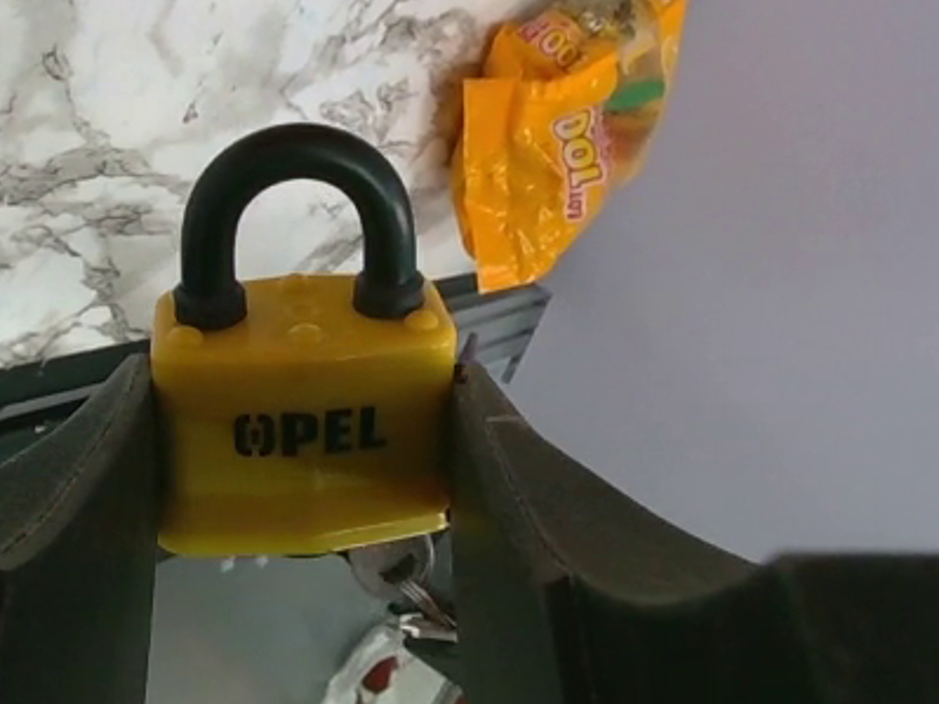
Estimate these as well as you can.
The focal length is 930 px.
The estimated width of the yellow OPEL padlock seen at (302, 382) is 4 centimeters.
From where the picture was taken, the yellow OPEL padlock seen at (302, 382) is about 13 centimeters away.
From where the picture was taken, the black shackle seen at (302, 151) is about 13 centimeters away.
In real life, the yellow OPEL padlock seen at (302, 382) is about 6 centimeters long.
